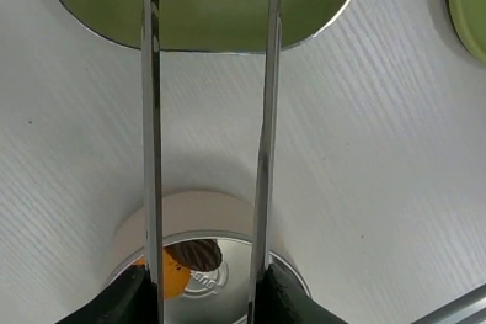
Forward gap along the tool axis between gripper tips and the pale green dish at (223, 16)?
0.140 metres
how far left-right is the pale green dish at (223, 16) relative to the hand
right by 0.009 metres
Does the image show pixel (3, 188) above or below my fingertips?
above
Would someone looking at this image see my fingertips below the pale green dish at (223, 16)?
yes
